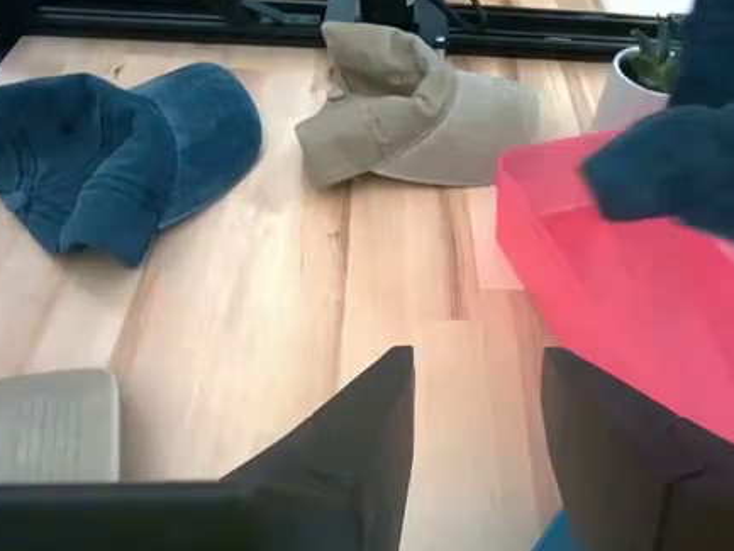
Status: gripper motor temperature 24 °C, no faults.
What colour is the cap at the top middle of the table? The cap at the top middle is tan.
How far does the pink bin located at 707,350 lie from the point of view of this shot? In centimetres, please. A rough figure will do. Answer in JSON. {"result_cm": 34}
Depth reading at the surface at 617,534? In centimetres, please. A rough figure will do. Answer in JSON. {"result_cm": 7}
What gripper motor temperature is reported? The reported gripper motor temperature is 24 °C.
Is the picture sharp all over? No, the dark blue item at the right is blurry.
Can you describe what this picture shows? A wrist camera view shows gripper fingers over a wooden tabletop with caps, a bright open container, a potted plant and a grey object at the left edge.
